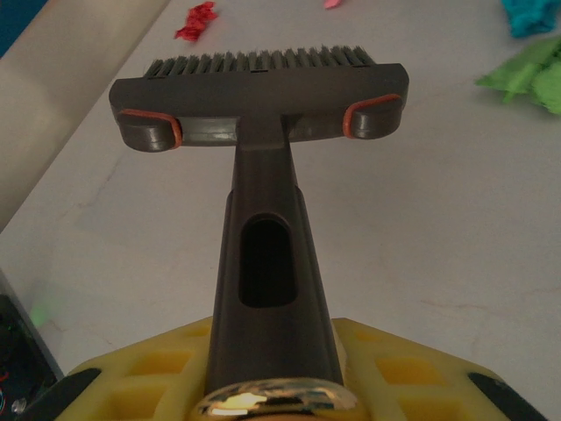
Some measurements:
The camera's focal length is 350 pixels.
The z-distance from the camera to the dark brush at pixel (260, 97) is 6 inches.
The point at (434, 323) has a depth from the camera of 8 inches.
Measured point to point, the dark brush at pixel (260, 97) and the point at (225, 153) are 9 inches apart.
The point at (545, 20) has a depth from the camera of 10 inches.
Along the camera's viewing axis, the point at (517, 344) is 7 inches out.
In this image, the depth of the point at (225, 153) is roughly 15 inches.
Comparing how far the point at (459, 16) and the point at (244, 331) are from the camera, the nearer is the point at (244, 331).
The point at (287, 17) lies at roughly 17 inches from the camera.
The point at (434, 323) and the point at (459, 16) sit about 10 inches from each other.
